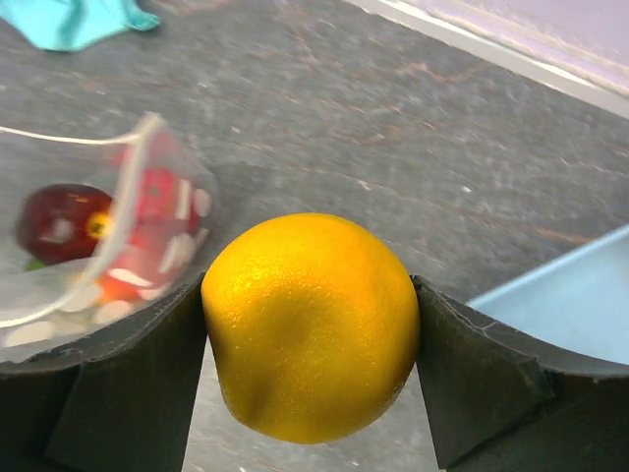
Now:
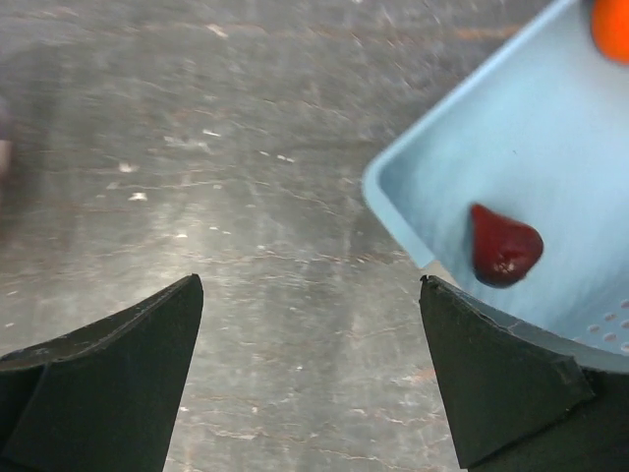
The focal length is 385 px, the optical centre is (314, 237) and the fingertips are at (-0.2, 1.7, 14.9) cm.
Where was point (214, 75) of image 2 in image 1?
[353, 211]
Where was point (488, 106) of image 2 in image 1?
[556, 289]
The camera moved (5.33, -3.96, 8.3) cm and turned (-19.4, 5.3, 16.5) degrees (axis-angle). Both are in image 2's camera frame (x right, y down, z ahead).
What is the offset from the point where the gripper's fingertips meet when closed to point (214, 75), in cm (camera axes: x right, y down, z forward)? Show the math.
Match in image 1: (353, 211)
Lens distortion: small
With the camera's turn undone = (353, 211) rotated by (19.4, -5.3, -16.5) degrees = (290, 68)
Disparity in x = 290 − 214 = 76 px
Pixels from centre = 290 − 314 = -24 px
Depth = (focal length × move right − pixels from centre × move ahead) / disparity = (385 × 5.33 − (-24) × 8.3) / 76 = (2052.05 − (-199.2)) / 76 = 2251.25 / 76 = 29.6 cm
Right of the camera = (x − centre x) × depth / focal length = (214 − 314) × 29.6 / 385 = -7.7 cm
Down from the camera = (y − centre y) × depth / focal length = (75 − 237) × 29.6 / 385 = -12.5 cm
Offset = (right, down, depth) − fingertips = (-7.7, -12.5, 29.6) − (-0.2, 1.7, 14.9) = (-7.5, -14.2, 14.7) cm
If I closed now, would that point be between the fingertips? no
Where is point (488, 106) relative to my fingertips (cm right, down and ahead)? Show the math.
Match in image 1: (556, 289)
Lens distortion: small
With the camera's turn undone = (556, 289) rotated by (19.4, -5.3, -16.5) degrees = (504, 94)
Disparity in x = 504 − 488 = 16 px
Pixels from centre = 504 − 314 = 190 px
Depth = (focal length × move right − pixels from centre × move ahead) / disparity = (385 × 5.33 − 190 × 8.3) / 16 = (2052.05 − 1577) / 16 = 475.05 / 16 = 29.7 cm
Right of the camera ≈ 13.6 cm
Down from the camera ≈ -10.2 cm
Offset = (right, down, depth) − fingertips = (13.6, -10.2, 29.7) − (-0.2, 1.7, 14.9) = (13.8, -11.9, 14.8) cm
If I closed now, would that point be between the fingertips? no
